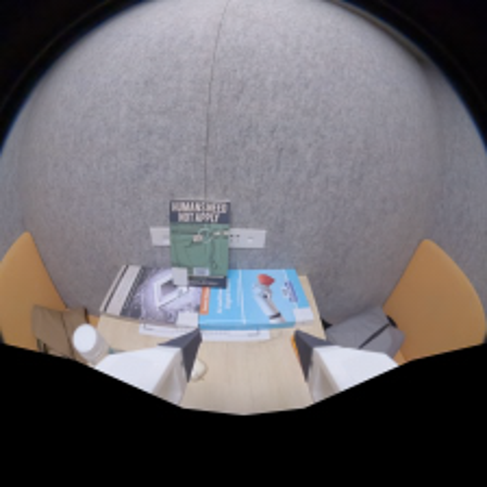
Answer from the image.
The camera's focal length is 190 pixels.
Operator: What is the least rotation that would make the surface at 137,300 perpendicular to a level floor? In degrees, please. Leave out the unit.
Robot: 88
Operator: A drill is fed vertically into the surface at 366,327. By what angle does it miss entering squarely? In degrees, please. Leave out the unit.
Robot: 14
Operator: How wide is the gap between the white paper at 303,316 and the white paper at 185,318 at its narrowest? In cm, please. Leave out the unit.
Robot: 21.4
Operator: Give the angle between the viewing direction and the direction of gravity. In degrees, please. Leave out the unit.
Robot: 59
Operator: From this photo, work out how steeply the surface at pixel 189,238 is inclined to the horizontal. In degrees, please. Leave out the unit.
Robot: 74
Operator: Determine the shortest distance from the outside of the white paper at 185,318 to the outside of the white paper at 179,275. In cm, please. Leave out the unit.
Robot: 7.9
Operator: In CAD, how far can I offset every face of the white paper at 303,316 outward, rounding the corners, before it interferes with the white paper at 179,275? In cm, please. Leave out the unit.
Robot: 26.3
